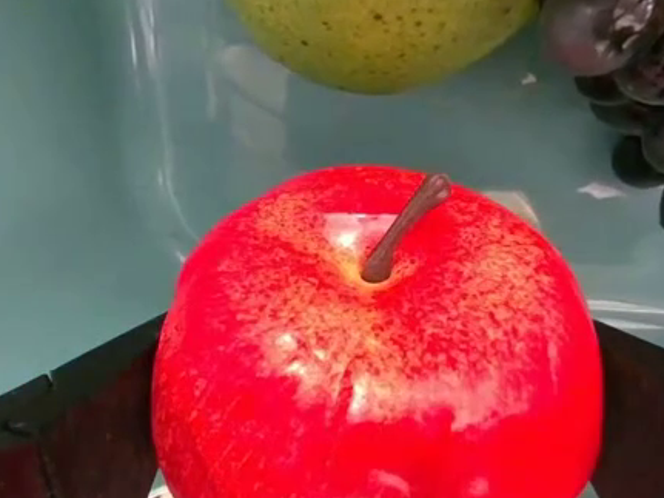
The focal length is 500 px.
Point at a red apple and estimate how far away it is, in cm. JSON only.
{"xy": [378, 353], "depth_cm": 7.0}
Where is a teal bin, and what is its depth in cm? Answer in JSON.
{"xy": [5, 207], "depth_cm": 12.9}
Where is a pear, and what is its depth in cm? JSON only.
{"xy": [373, 20], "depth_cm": 9.0}
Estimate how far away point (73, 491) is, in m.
0.065
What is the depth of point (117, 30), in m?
0.154
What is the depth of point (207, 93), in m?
0.159
